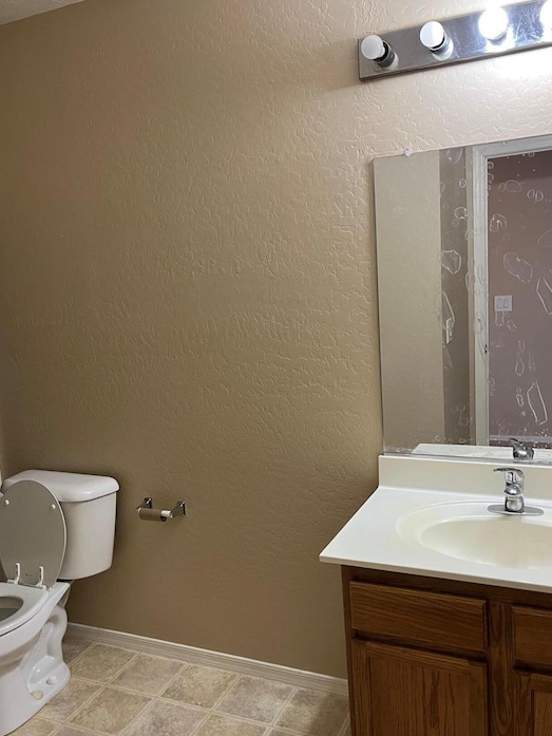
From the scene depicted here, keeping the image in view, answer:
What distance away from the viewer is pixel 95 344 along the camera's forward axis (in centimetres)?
266

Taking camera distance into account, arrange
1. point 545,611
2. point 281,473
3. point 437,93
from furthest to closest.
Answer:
1. point 281,473
2. point 437,93
3. point 545,611

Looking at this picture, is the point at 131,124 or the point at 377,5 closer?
the point at 377,5

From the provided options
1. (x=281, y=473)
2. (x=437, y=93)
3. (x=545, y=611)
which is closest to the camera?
(x=545, y=611)

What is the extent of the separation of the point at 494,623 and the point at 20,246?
2166 mm

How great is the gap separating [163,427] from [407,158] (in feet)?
4.15

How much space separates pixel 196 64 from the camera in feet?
7.64

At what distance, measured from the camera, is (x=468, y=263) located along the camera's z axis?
6.69ft

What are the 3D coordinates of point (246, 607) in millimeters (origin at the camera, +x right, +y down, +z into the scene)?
(-109, 880, 2546)

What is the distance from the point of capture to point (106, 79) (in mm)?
2478

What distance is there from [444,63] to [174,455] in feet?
5.13

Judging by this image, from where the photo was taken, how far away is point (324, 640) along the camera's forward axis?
7.94ft

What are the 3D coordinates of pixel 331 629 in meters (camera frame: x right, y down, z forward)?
(0.19, 0.90, 2.40)

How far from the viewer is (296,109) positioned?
2.20 m

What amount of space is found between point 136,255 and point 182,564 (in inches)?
46.2

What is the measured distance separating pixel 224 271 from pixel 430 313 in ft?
2.34

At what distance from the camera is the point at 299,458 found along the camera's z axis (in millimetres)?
2371

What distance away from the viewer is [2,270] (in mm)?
2796

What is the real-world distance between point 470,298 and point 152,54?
135 centimetres

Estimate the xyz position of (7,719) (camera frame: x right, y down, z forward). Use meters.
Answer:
(-0.91, 1.19, 2.32)

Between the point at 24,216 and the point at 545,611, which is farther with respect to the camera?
the point at 24,216

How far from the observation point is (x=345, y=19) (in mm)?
2098

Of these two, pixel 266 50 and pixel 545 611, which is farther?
pixel 266 50
